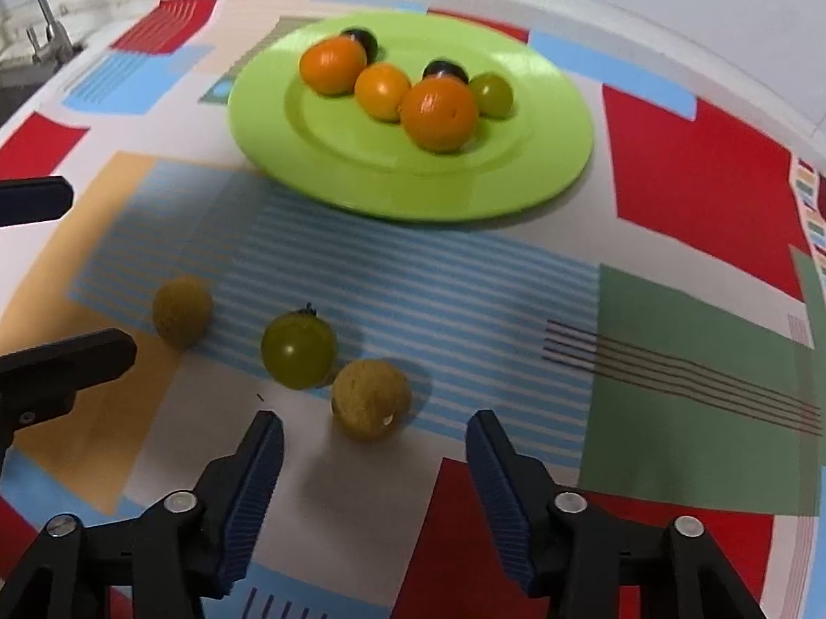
the yellow-green fruit at <370, 402> real width (centimeters): 3
farther target (the green tomato at <300, 342>, the orange fruit at <439, 111>): orange fruit
the green plate at <320, 145> z distance from camera (centimeters): 22
